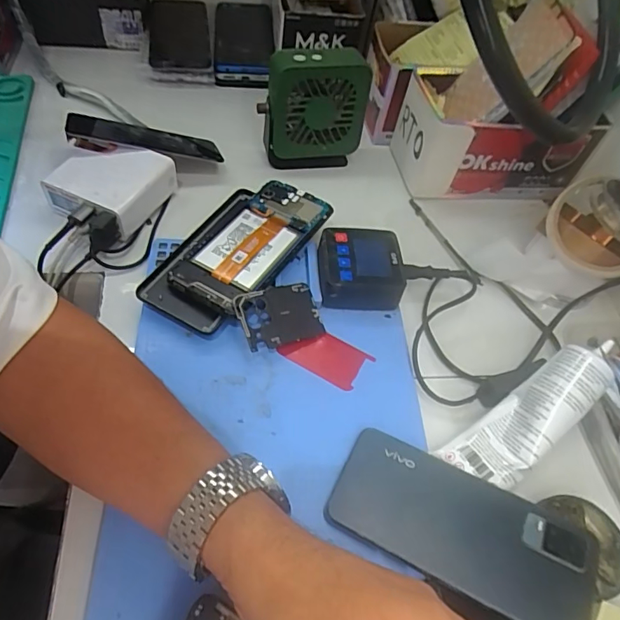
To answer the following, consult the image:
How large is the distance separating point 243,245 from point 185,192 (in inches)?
4.95

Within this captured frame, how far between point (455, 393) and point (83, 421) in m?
0.279

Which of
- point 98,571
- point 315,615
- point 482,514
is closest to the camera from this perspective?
point 315,615

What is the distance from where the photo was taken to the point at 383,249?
424 millimetres

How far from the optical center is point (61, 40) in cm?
65.9

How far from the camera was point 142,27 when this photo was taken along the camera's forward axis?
0.626 meters

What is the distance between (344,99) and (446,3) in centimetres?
21.0

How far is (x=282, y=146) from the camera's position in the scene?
51.1 centimetres

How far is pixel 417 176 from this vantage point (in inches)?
20.17

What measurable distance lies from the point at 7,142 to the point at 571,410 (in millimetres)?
582

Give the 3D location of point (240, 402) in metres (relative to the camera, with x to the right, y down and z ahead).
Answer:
(-0.052, 0.069, 0.354)

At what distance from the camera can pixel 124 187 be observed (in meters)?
0.421

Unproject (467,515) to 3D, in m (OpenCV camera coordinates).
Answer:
(0.101, 0.132, 0.315)

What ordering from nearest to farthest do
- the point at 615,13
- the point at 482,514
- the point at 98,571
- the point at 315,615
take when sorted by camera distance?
the point at 315,615 < the point at 98,571 < the point at 482,514 < the point at 615,13

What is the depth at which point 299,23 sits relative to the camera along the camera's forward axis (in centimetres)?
55.0

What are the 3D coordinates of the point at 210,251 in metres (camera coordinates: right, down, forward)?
(-0.084, -0.049, 0.403)

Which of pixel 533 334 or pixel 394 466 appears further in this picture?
pixel 533 334

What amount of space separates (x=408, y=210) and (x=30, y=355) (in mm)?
379

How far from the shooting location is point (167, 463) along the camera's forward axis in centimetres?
24.2

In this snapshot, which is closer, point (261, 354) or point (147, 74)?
point (261, 354)

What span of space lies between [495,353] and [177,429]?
282mm

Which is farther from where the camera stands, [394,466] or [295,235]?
[295,235]

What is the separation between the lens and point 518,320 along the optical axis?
1.466 feet
